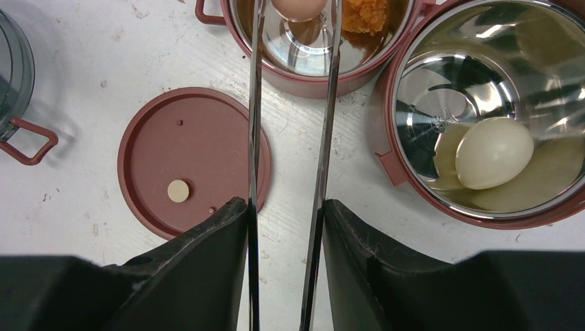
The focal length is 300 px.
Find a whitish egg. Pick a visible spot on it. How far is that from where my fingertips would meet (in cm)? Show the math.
Where the fingertips would meet: at (284, 201), depth ≈ 14.9 cm
Whitish egg: at (496, 146), depth ≈ 22.3 cm
Ahead = object depth - fingertip depth = 22.3 - 14.9 = 7.4 cm
Right of the fingertips ≈ 15.8 cm
Down from the fingertips ≈ -3.2 cm
Distance = sqrt(ahead^2 + right^2 + down^2) = sqrt(7.4^2 + 15.8^2 + (-3.2)^2) = 17.7 cm
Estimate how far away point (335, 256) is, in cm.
10.8
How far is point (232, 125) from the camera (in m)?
0.280
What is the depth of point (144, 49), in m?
0.287
